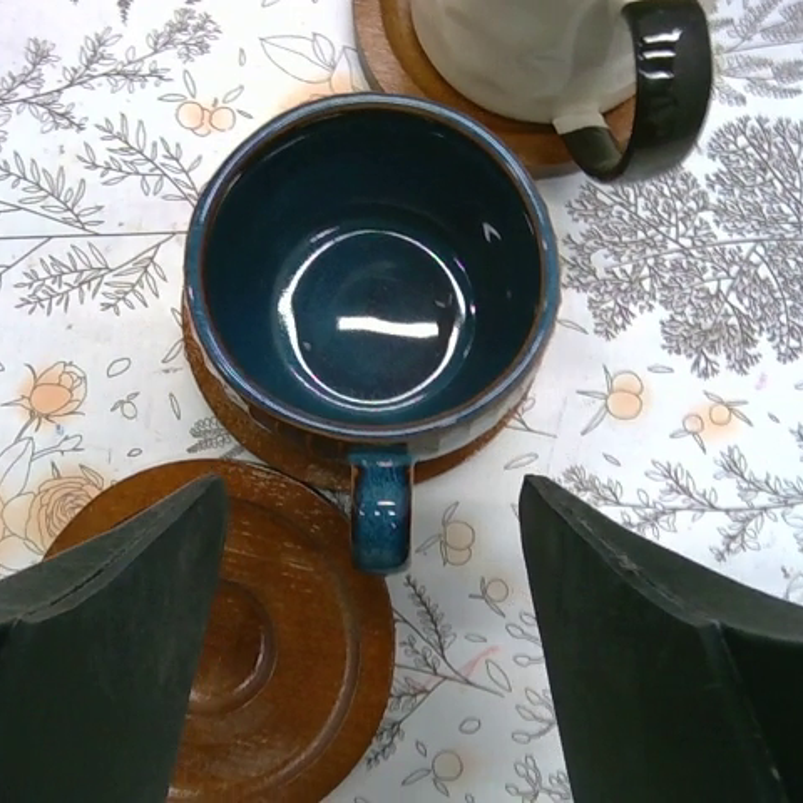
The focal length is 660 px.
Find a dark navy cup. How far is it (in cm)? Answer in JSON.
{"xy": [372, 283], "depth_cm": 19.2}
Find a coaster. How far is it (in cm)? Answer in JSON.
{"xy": [290, 690], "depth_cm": 19.0}
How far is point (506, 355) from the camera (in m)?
0.144
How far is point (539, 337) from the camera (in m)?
0.133
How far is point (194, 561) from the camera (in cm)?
12.6
